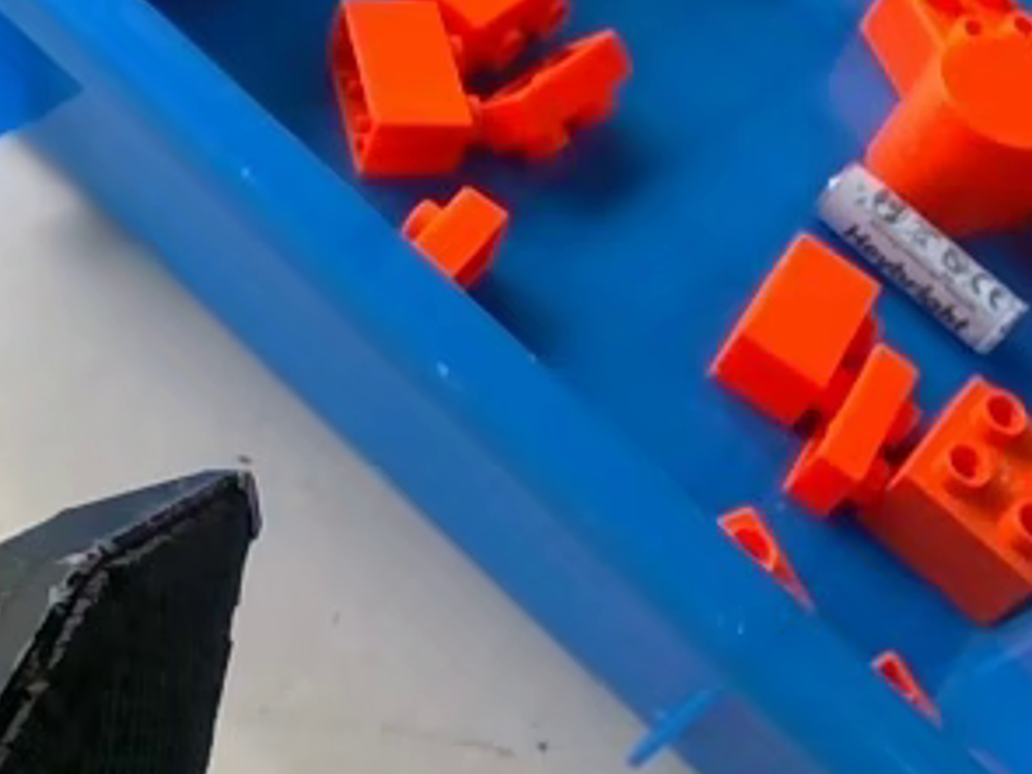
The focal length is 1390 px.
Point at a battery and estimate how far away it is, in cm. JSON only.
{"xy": [858, 208], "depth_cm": 26.3}
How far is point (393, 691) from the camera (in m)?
0.199
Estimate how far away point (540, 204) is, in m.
0.250
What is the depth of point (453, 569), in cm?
21.2
